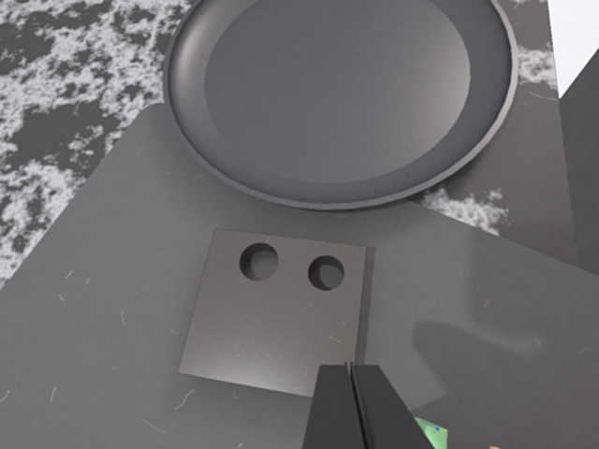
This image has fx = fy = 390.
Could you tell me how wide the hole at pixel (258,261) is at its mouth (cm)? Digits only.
2.3
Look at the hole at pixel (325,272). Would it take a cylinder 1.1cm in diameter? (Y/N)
Y
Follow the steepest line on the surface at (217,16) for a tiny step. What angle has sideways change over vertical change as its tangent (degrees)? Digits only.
63
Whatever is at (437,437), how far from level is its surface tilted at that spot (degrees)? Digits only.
0
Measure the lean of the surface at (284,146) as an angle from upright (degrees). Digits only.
90
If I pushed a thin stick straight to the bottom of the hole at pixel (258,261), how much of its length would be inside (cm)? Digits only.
1.5
